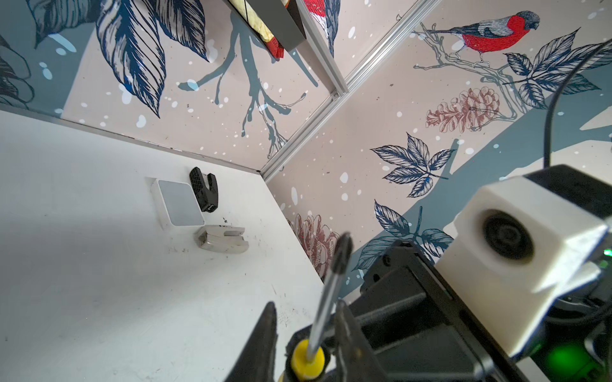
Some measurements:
1. If a spotlight sweeping sideways lit the shaft first and then the black clip, which way was it moving, left or right?
(A) right (B) left
(B)
2. Which way does the shaft slide in the picture if it's pulled away from the black clip, right or left?
(A) left (B) right
(B)
3. In pixel coordinates with the origin at the top-left and y increasing downward, which has the smaller y value: the black clip or the shaft?
(A) the shaft (B) the black clip
(B)
4. Does reaching the shaft with the camera take a longer move than reaching the black clip?
(A) yes (B) no
(B)
